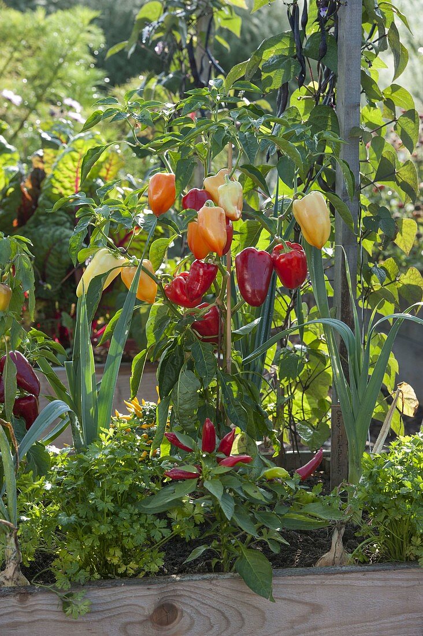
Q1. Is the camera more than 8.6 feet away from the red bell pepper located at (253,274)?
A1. no

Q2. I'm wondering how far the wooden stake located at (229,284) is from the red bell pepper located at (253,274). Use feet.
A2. The distance is about 0.2 feet.

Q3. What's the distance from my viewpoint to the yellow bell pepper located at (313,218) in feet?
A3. 4.6 feet from the camera.

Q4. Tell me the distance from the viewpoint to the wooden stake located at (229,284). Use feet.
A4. Roughly 4.9 feet.

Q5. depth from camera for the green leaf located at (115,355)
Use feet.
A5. It's roughly 4.7 feet from the lens.

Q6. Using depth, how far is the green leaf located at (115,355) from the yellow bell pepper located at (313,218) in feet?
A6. Around 1.1 feet, point to point.

